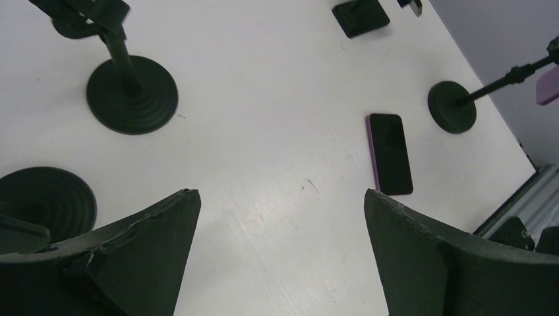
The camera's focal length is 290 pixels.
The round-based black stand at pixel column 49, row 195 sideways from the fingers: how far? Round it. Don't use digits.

Twenty-seven centimetres left

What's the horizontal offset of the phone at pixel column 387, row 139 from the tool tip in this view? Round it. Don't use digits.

Eighteen centimetres right

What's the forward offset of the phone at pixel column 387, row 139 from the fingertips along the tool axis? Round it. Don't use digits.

Twenty-seven centimetres

